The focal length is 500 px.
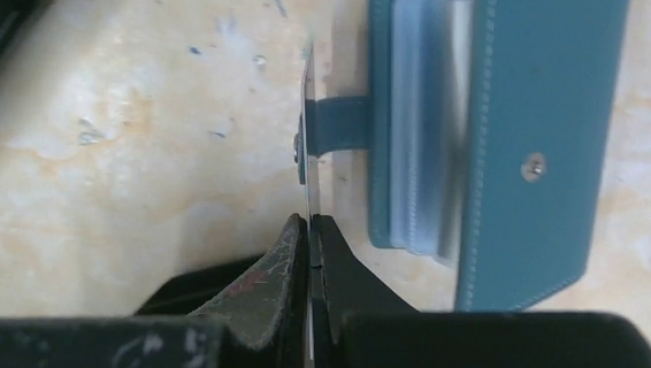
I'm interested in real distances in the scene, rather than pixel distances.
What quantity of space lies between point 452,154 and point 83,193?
0.162 m

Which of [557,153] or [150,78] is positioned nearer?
[557,153]

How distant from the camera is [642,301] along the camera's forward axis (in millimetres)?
205

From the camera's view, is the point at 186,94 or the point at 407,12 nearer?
the point at 407,12

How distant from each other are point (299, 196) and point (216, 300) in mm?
123

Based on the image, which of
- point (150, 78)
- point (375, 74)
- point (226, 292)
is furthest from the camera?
point (150, 78)

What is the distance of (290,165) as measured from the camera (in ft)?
0.663

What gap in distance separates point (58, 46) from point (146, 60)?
0.037m

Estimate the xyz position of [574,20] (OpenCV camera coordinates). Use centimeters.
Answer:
(7.2, -4.7, 14.0)

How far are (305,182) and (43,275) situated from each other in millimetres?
144

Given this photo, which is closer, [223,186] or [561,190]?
[561,190]

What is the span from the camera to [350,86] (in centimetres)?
18.6

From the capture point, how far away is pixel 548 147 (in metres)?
0.151

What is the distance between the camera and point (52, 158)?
8.52 inches

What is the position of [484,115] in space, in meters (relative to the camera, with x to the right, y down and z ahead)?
(0.043, -0.019, 0.134)

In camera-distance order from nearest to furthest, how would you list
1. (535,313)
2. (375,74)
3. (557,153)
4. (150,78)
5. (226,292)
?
(535,313)
(226,292)
(557,153)
(375,74)
(150,78)

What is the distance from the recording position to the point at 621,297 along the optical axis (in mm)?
206

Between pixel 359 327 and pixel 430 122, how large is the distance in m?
0.134

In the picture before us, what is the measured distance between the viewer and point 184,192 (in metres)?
0.214

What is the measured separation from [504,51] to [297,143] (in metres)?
0.089

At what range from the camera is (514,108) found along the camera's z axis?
0.138 metres

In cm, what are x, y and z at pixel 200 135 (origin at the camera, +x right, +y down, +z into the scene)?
(-5.1, -2.0, 20.3)

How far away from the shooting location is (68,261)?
0.779 ft
